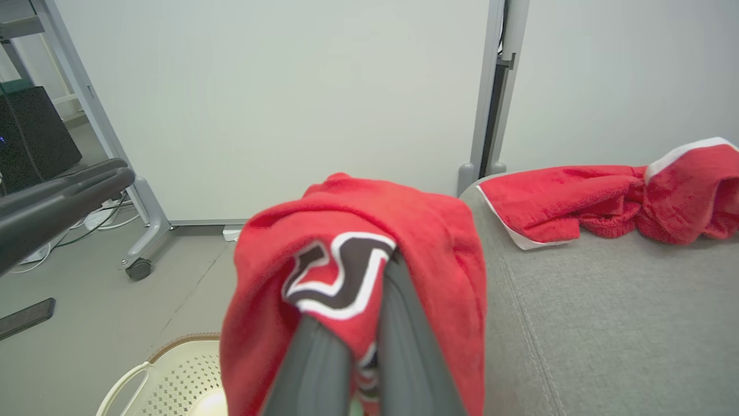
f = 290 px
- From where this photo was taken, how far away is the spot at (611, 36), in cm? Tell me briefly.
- Relative to the camera, the spot at (611, 36) sits at a depth of 55 cm.
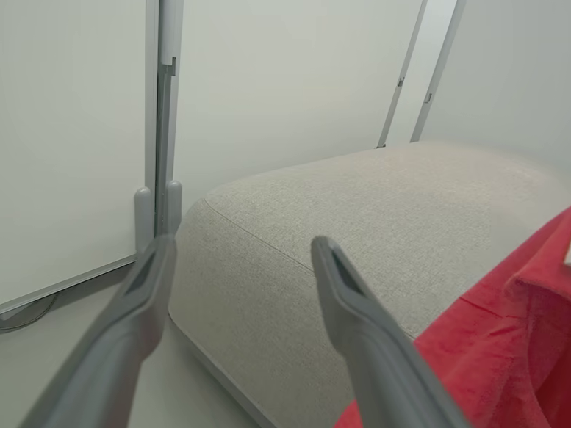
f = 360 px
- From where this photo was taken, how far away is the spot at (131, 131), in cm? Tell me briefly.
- Relative to the camera, the spot at (131, 131) sits at a depth of 66 cm.
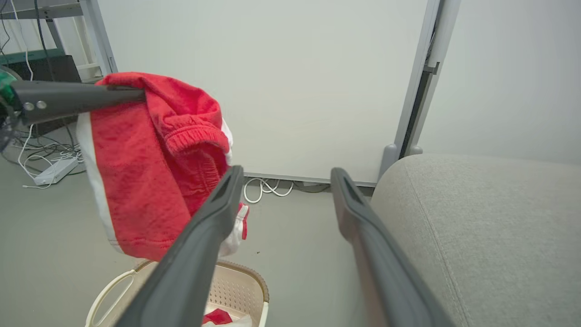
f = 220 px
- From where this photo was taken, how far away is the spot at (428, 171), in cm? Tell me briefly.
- Relative to the camera, the spot at (428, 171) sits at a depth of 40 cm.
